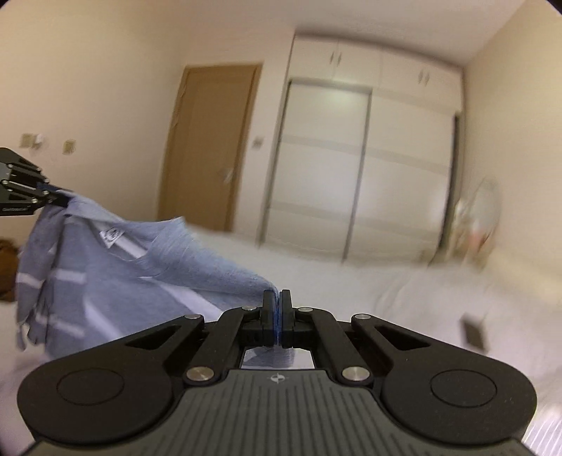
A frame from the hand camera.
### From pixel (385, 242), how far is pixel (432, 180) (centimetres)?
around 75 centimeters

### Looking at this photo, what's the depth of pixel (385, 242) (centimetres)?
around 224 centimeters

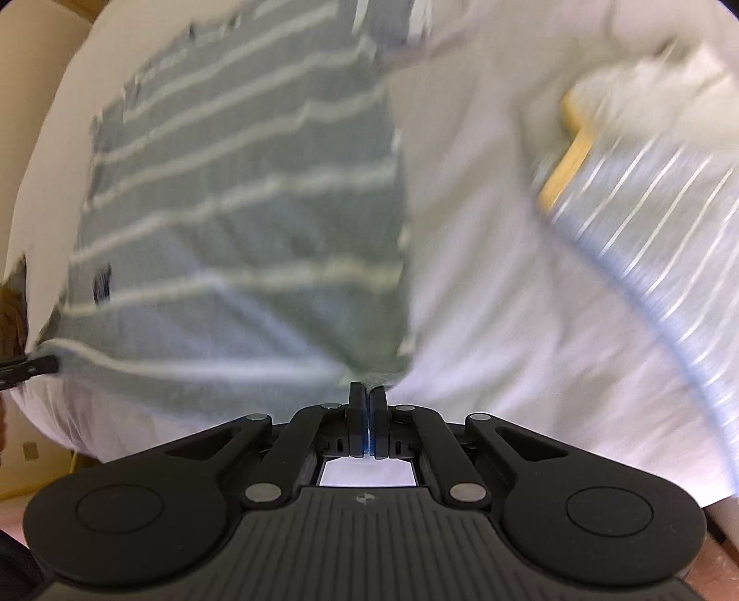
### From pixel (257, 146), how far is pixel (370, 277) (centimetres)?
around 16 centimeters

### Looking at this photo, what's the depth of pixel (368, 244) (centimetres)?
around 21 centimeters

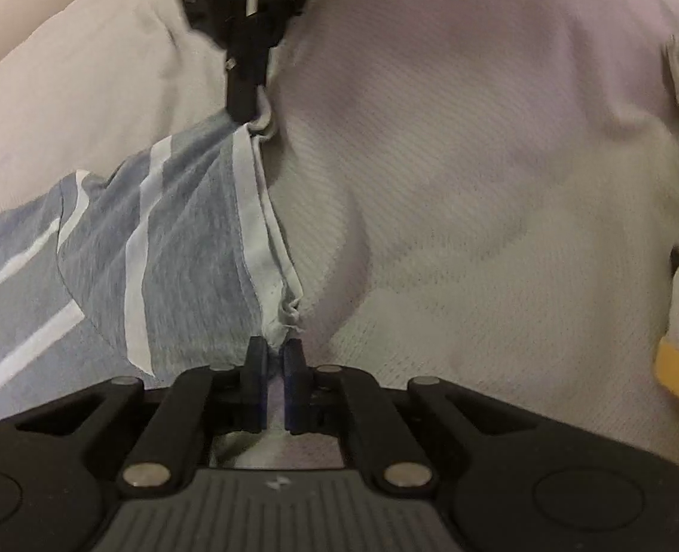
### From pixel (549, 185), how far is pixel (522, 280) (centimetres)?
around 4 centimeters

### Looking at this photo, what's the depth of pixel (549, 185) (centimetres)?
around 14 centimeters

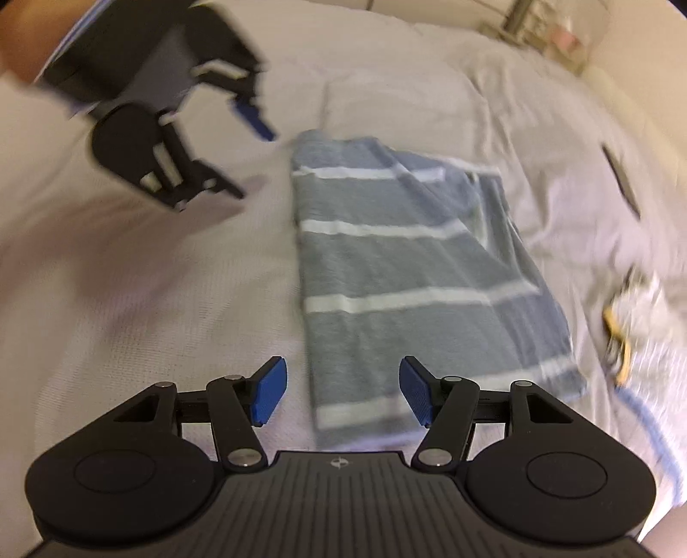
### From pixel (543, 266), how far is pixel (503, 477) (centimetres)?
around 31 centimeters

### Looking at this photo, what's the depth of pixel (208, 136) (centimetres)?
around 27 centimeters

